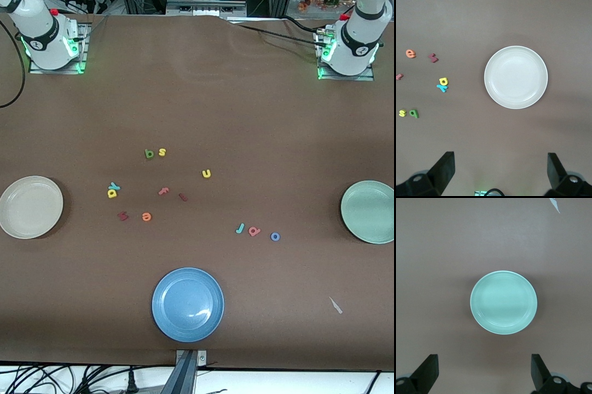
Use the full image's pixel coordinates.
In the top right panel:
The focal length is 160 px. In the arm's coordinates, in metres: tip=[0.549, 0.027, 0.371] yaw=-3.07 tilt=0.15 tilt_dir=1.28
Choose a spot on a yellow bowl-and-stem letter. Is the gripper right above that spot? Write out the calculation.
Yellow bowl-and-stem letter: at (443, 81)
Where the gripper would land: (514, 87)
Gap right in the image ≈ -0.240 m
Gap up in the image ≈ 0.022 m
Image right, in the arm's axes = (cos(yaw), sin(yaw)) = (cos(-3.07), sin(-3.07)) = (-0.997, -0.072)
Image up, in the arm's axes = (-sin(yaw), cos(yaw)) = (0.072, -0.997)
Move = gap right × image right + gap up × image up = -0.240 × (-0.997, -0.072) + 0.022 × (0.072, -0.997) = (0.241, -0.005) m
New position = tip + move = (0.549, 0.027) + (0.241, -0.005) = (0.790, 0.022) m
Distance to move = √(0.241² + (-0.005)²) = 0.241 m
Lined up (within 0.02 m)? 0.241 ≥ 0.02, so no
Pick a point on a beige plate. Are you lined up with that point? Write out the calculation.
Beige plate: at (515, 76)
Where the gripper would land: (514, 87)
Gap right in the image ≈ 0.003 m
Gap up in the image ≈ 0.036 m
Image right, in the arm's axes = (cos(yaw), sin(yaw)) = (cos(-3.07), sin(-3.07)) = (-0.997, -0.072)
Image up, in the arm's axes = (-sin(yaw), cos(yaw)) = (0.072, -0.997)
Move = gap right × image right + gap up × image up = 0.003 × (-0.997, -0.072) + 0.036 × (0.072, -0.997) = (0.000, -0.036) m
New position = tip + move = (0.549, 0.027) + (0.000, -0.036) = (0.549, -0.009) m
Distance to move = √(0.000² + (-0.036)²) = 0.036 m
Lined up (within 0.02 m)? 0.036 ≥ 0.02, so no
